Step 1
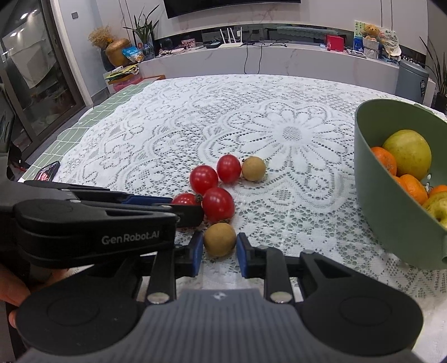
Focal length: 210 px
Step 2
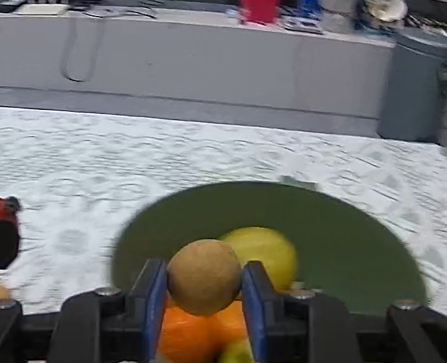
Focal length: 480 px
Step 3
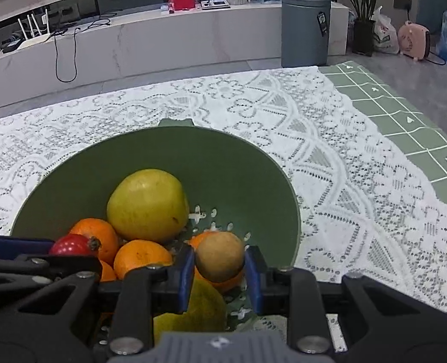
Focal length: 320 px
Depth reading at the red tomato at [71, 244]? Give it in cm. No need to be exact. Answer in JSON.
{"result_cm": 16}

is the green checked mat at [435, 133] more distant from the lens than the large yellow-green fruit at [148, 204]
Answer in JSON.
{"result": true}

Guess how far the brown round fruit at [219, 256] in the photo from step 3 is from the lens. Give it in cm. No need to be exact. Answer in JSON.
{"result_cm": 13}

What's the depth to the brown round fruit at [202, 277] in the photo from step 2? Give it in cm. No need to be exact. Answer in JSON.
{"result_cm": 14}

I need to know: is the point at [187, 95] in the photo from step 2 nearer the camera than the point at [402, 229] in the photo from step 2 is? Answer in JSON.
{"result": false}

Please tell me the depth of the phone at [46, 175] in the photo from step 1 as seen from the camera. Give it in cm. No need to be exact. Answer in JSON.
{"result_cm": 32}

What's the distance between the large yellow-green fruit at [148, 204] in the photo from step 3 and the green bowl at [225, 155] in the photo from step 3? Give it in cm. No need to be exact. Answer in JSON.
{"result_cm": 7}

